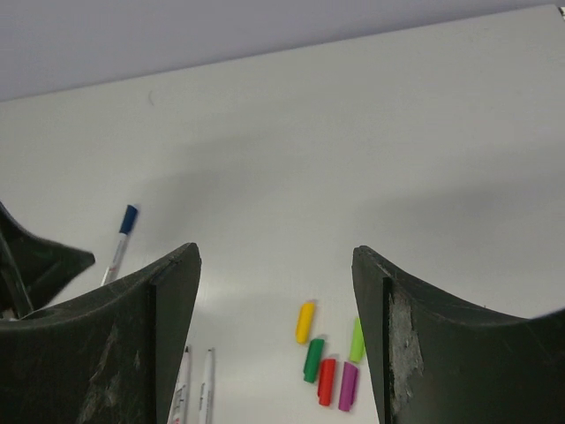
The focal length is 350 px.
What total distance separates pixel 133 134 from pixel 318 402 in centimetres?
45.9

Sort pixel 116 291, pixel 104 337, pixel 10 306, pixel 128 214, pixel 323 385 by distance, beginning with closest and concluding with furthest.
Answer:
pixel 104 337
pixel 116 291
pixel 10 306
pixel 323 385
pixel 128 214

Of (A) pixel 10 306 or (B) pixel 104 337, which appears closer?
(B) pixel 104 337

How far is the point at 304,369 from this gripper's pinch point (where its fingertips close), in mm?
236

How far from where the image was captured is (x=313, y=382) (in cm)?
33.4

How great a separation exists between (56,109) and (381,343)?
2.331ft

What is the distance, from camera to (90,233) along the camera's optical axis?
47.4 centimetres

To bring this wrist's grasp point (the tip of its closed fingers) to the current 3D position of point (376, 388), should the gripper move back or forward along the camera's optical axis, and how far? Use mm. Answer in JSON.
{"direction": "back", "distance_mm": 41}

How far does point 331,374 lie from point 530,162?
1.057 ft

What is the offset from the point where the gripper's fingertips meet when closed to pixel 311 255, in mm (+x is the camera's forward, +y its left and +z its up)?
(246, -28, -36)

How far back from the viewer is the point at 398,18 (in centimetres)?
52.6

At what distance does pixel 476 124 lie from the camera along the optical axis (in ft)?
1.405

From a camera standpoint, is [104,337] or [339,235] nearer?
[104,337]

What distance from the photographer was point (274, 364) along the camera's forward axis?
0.352 m

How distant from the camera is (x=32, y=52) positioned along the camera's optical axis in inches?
22.31

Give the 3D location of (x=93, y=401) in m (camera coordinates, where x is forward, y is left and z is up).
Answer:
(0.068, 0.039, -0.038)

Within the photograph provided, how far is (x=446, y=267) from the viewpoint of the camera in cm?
36.0

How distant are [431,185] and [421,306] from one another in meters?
0.354

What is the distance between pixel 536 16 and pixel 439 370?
1.993 feet

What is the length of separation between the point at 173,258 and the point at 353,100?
1.382ft

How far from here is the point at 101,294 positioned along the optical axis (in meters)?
0.089

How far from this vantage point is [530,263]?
0.345 metres

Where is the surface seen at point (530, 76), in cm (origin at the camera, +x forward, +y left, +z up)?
(44.3, -31.1, 17.2)

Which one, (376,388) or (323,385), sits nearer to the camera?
(376,388)

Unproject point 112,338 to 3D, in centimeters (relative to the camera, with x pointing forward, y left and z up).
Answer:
(7.3, 3.8, -2.8)

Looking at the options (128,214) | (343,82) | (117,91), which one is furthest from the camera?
(117,91)

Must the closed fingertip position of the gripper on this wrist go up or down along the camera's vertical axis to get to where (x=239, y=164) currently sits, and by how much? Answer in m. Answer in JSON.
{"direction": "up", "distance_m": 0.078}
